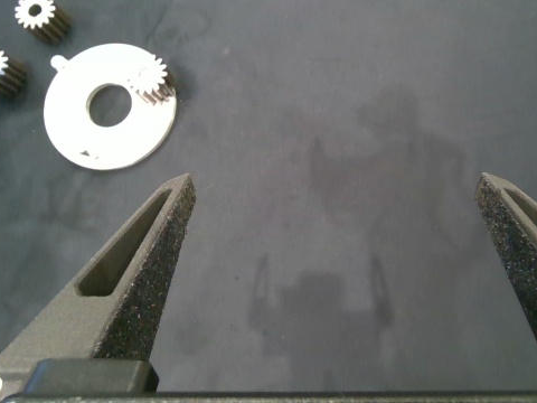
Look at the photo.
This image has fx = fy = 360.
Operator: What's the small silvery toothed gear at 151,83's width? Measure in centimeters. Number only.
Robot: 3.8
